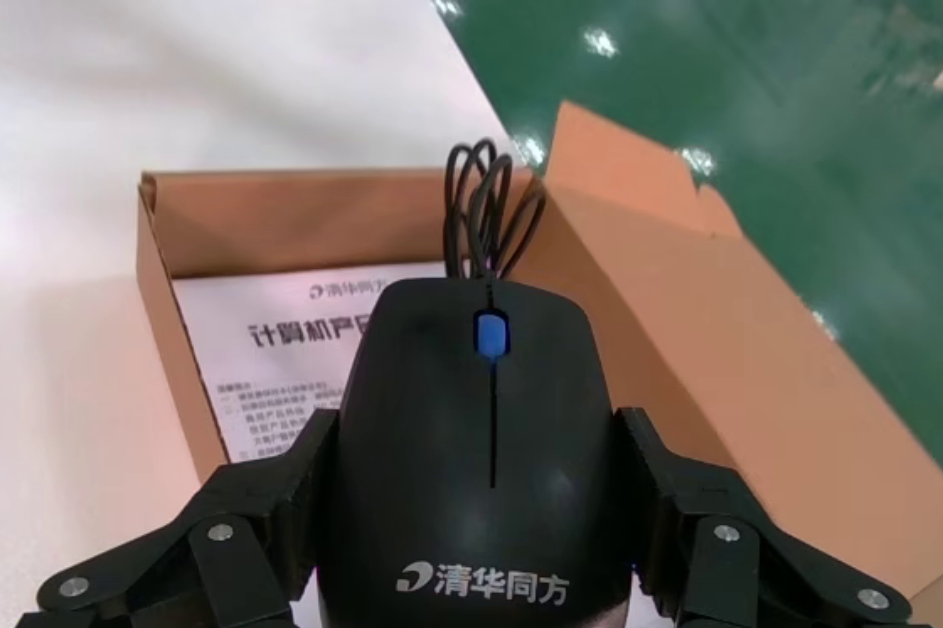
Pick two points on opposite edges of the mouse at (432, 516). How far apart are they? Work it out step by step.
True size ≈ 5.4 cm
Endpoints: (326, 523), (617, 506)
Size in the image = √((617 − 326)² + (523 − 506)²) = 291 px
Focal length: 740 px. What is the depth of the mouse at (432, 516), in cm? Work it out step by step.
Depth = focal length × true size / size in the image = 740 × 5.4 / 291 = 13.7 cm
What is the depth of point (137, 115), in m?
0.353
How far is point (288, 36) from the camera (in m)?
0.446
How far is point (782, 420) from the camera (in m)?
0.318
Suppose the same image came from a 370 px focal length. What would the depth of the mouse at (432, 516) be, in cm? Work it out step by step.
Depth = focal length × true size / size in the image = 370 × 5.4 / 291 = 6.9 cm
